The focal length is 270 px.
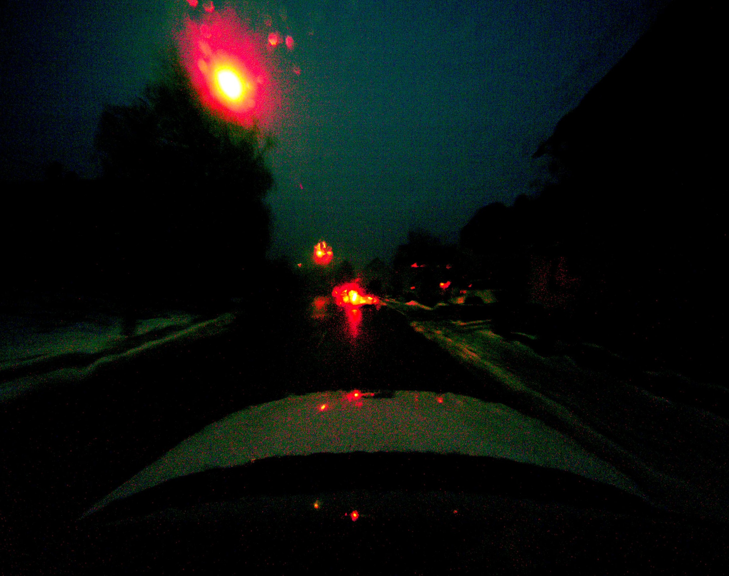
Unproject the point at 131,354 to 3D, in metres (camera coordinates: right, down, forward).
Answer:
(-5.13, 1.45, 5.87)

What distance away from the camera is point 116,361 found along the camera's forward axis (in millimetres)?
5412

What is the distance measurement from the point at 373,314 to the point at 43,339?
11900 millimetres

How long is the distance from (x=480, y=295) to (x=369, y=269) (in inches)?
2420

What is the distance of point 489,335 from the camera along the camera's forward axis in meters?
8.05

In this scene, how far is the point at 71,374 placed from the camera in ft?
15.1

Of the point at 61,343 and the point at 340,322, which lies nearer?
the point at 61,343

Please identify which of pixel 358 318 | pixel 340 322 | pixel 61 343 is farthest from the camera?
pixel 358 318

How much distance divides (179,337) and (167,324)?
2902 millimetres

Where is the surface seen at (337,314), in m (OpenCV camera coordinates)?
(-1.79, 1.57, 15.19)

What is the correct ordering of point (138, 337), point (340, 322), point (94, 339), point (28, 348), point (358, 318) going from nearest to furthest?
1. point (28, 348)
2. point (94, 339)
3. point (138, 337)
4. point (340, 322)
5. point (358, 318)

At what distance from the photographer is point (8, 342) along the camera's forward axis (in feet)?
19.4

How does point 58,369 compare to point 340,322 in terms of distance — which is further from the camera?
point 340,322

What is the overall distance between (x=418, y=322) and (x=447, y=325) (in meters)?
1.26

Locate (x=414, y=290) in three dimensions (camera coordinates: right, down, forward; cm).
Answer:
(694, 58, 4189)

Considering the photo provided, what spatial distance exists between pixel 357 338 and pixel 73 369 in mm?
5943

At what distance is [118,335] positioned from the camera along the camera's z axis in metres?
7.57

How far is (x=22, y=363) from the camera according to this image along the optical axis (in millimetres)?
5025

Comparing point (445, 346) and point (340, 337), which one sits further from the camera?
point (340, 337)

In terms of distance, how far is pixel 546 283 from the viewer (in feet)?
38.7

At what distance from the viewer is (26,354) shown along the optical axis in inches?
208

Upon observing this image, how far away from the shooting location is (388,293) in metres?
35.7

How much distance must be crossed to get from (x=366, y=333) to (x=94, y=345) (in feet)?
23.0
